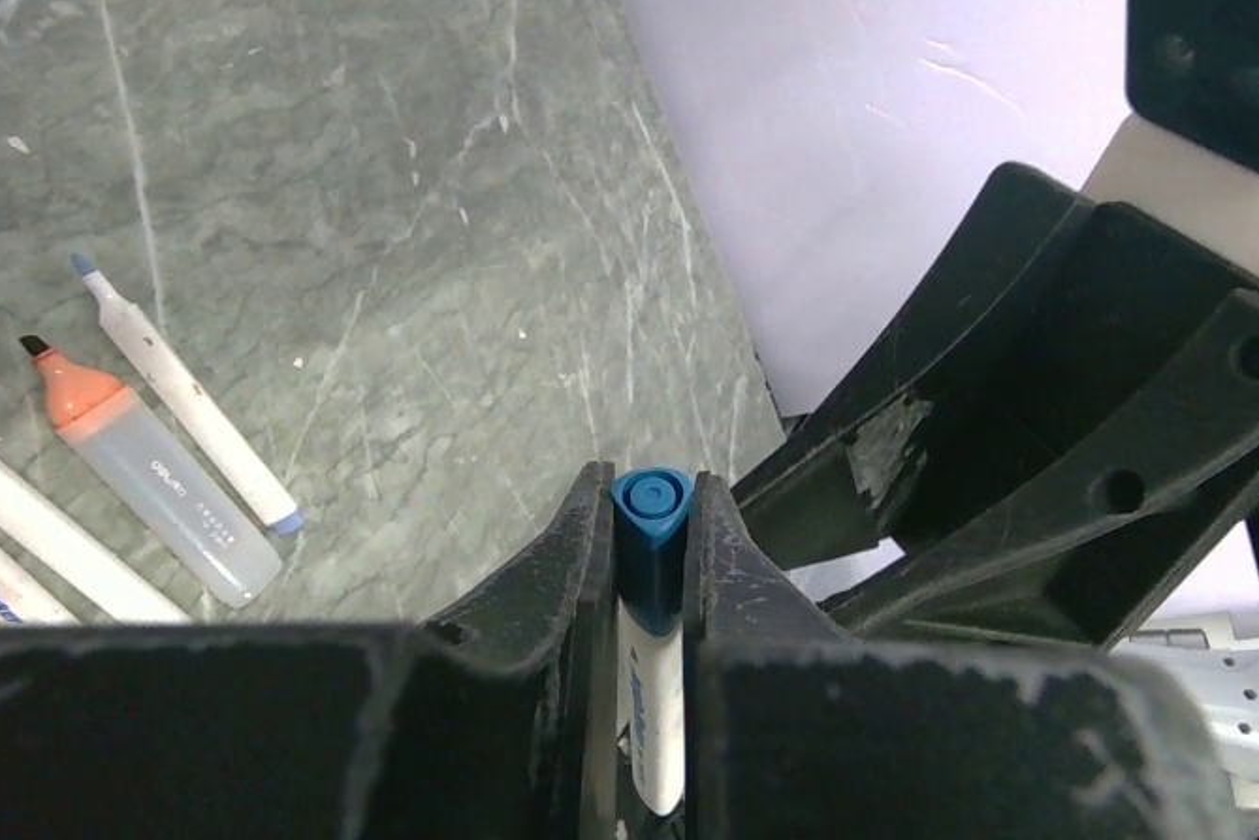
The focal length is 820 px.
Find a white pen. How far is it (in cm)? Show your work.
Pixel: (127, 323)
Opposite edges: (70, 256), (295, 530)
Size in the image = √((295 - 70)² + (530 - 256)²) = 355 px
Actual size ≈ 11.3 cm
Depth = focal length · actual size / size in the image = 820 · 11.3 / 355 = 26.1 cm
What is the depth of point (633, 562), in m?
0.123
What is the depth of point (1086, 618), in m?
0.168
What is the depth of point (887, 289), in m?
0.679
